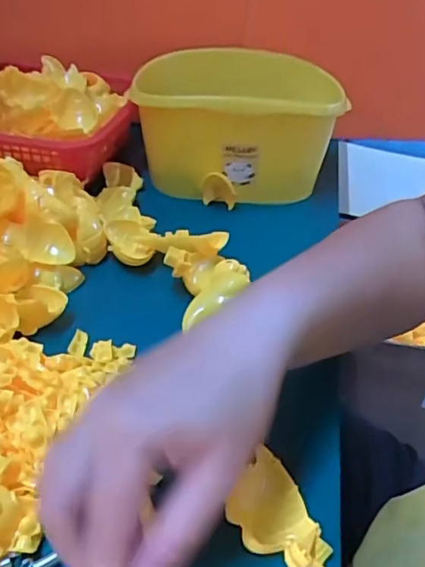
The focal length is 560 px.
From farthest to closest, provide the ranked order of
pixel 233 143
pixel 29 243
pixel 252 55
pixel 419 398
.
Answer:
pixel 419 398, pixel 252 55, pixel 233 143, pixel 29 243

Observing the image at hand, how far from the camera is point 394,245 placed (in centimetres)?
35.3

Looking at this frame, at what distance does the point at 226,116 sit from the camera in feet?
1.700

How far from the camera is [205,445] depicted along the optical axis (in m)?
0.222

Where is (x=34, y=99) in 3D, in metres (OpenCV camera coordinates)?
(-0.175, -0.179, 0.567)

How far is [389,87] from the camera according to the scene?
0.604 m

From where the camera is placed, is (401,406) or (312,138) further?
(401,406)

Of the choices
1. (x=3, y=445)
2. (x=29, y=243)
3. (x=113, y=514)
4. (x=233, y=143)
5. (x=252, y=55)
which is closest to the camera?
(x=113, y=514)

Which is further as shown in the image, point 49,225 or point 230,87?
point 230,87

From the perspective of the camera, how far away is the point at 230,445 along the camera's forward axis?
8.90 inches

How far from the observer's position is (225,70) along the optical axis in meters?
0.678

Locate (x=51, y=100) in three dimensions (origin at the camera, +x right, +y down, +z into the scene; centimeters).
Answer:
(-15.8, -17.7, 56.3)

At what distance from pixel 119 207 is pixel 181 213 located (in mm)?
82

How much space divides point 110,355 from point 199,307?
7.6cm

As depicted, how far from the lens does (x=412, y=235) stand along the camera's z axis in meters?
0.366

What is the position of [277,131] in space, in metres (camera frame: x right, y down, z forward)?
(0.060, -0.138, 0.530)

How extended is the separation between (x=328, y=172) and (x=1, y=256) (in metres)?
0.356

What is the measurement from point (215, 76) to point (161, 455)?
56.6 centimetres

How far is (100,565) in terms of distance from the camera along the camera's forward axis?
211 mm

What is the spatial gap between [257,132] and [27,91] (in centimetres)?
23.0

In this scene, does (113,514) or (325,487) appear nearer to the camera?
(113,514)

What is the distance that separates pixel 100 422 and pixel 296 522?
0.134 metres

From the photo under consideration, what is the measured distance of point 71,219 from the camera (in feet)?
1.503
